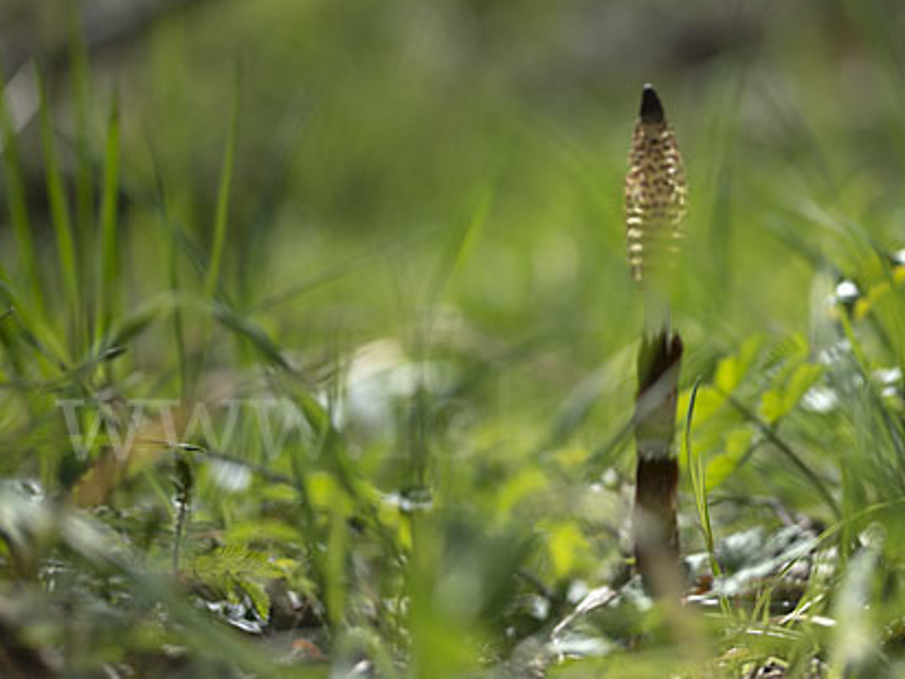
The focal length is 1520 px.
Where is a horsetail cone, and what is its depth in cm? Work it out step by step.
Location: (657, 339)
Endpoints: (649, 88), (657, 594)
Span in the image = sqrt((657 - 649)**2 + (594 - 88)**2) = 506 px
True span ~ 13.3 cm
Distance = focal length * true span / span in the image = 1520 * 13.3 / 506 = 40.0 cm
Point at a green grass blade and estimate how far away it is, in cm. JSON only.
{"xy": [14, 181], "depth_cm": 50.4}
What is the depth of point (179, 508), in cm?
43.5
